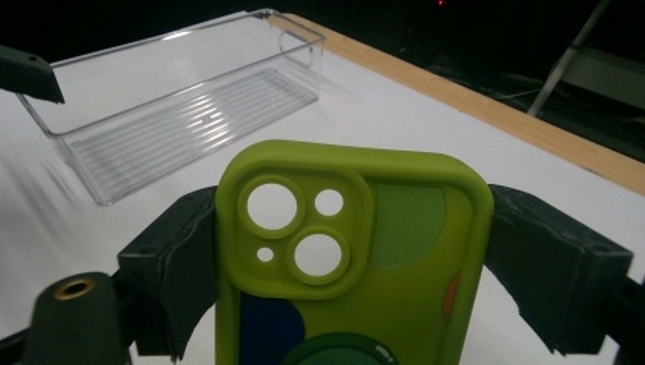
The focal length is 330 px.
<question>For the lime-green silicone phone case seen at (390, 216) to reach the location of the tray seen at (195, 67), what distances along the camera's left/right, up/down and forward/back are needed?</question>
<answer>left: 6 in, then up: 5 in, then forward: 11 in</answer>
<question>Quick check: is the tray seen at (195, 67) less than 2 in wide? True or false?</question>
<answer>false</answer>
